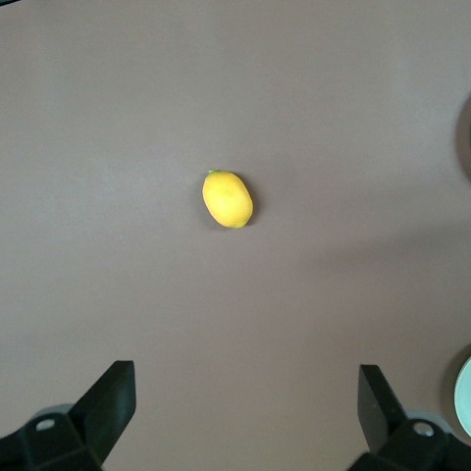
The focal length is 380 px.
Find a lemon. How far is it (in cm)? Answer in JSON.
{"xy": [225, 193], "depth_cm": 52.5}
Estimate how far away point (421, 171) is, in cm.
57.7
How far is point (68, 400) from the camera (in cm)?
62.4
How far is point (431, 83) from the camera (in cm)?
56.1
